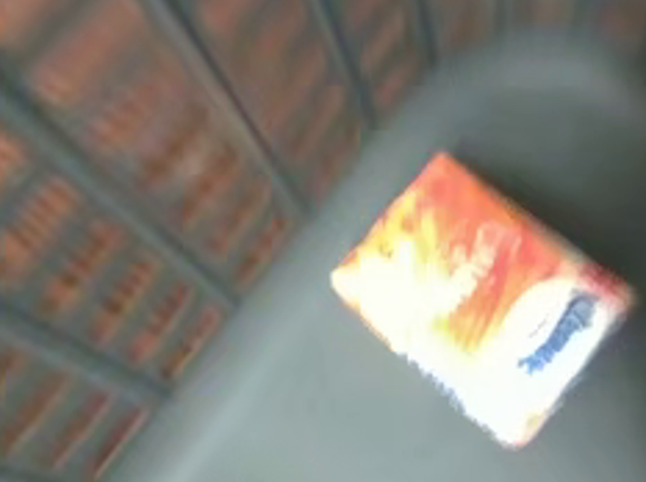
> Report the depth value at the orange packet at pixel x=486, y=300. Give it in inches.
10.2 inches
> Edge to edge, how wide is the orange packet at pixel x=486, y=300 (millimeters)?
73 millimeters
